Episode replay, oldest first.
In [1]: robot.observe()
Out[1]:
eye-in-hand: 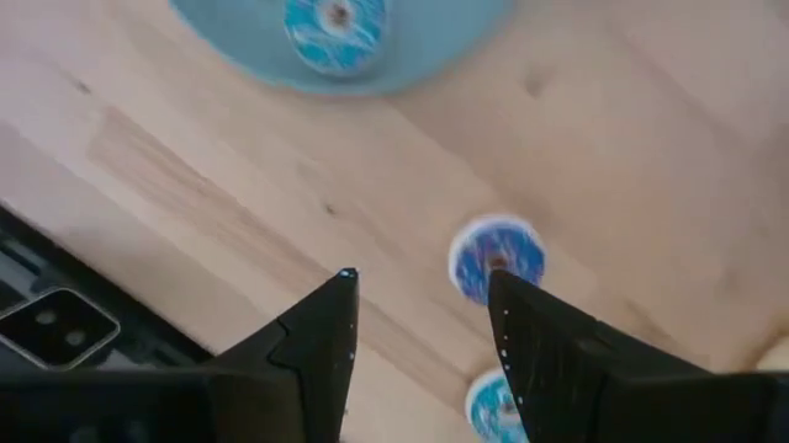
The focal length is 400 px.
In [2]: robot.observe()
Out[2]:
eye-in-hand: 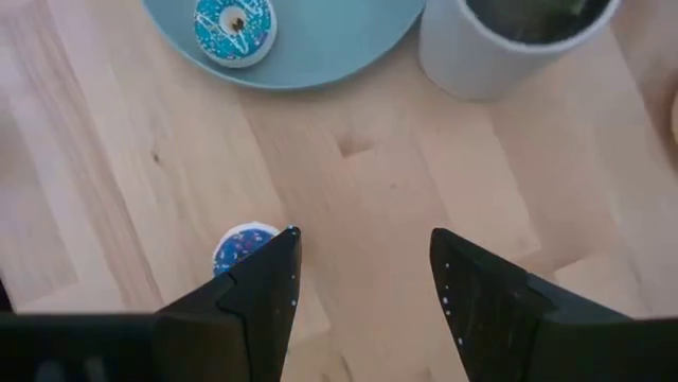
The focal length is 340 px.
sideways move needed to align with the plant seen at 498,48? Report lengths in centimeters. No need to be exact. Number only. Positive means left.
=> -6
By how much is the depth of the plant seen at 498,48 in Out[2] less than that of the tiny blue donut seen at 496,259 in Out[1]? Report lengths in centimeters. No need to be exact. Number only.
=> 5
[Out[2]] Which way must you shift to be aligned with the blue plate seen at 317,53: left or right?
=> left
